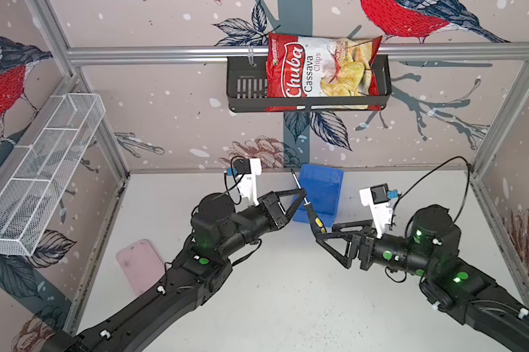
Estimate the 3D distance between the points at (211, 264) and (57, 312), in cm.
57.2
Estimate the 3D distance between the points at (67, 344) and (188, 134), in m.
0.826
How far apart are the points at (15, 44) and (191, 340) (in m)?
0.761
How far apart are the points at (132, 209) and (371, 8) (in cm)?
88.0
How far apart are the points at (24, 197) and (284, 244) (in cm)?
53.9
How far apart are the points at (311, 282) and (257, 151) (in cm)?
48.3
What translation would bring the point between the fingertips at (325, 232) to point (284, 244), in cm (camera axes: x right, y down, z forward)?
-8.0, 1.8, -3.7
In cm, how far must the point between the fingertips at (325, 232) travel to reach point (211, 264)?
23.0
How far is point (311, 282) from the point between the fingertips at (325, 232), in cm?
29.6
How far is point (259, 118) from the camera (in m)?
1.139
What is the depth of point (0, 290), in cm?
75.2
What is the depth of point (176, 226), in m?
1.106
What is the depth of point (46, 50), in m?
0.900
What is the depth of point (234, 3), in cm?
88.1
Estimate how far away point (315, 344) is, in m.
0.869
